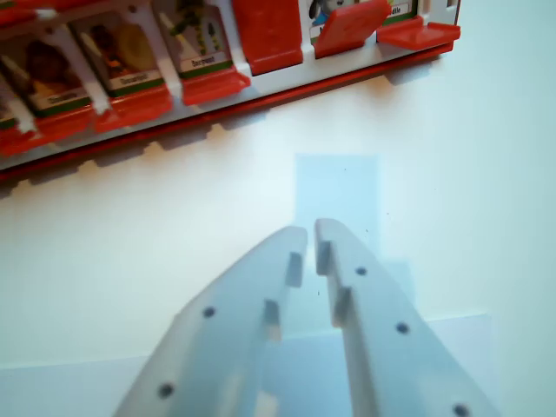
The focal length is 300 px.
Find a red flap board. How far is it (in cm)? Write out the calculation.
Location: (350, 23)
Edge pixels: (318, 36), (386, 17)
Size in the image = sqrt((386 - 318)**2 + (36 - 17)**2) = 71 px
Actual size ~ 2.8 cm
Distance = focal length * actual size / size in the image = 300 * 2.8 / 71 = 11.8 cm
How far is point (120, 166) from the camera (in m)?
0.151
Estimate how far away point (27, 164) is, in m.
0.141
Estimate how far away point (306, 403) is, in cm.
14.3
